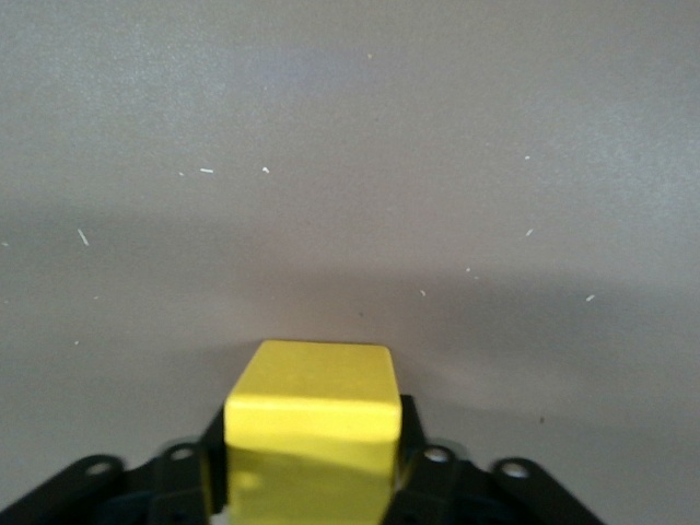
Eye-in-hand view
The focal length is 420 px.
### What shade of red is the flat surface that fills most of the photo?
It isn't red; it's grey.

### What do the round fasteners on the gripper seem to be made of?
Metal

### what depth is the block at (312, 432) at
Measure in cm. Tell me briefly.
11.8cm or so.

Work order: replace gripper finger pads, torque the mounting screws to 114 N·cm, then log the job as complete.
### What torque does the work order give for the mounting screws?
114 N·cm

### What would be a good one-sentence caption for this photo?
A yellow block sits between black gripper fingers over a plain surface dotted with tiny white specks.

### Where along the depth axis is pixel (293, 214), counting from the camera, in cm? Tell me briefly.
Maybe 15.6cm.

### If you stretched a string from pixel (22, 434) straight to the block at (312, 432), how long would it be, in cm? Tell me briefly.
Best guess: 13.6cm.

